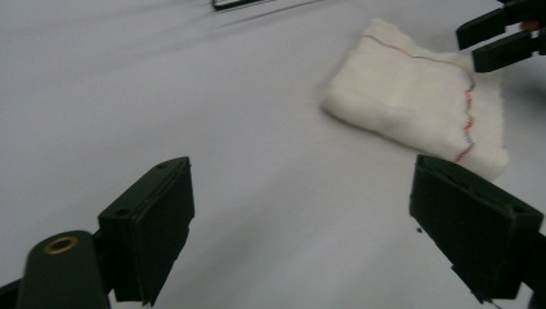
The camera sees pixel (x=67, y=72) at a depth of 19 cm.
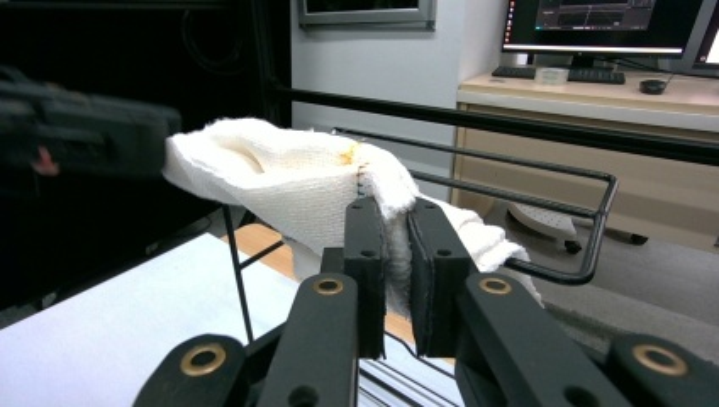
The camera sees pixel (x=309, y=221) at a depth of 11 cm.
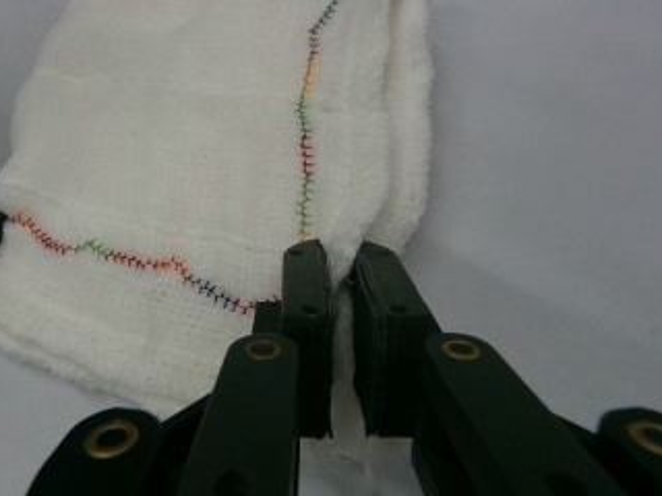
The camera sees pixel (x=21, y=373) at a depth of 13 cm.
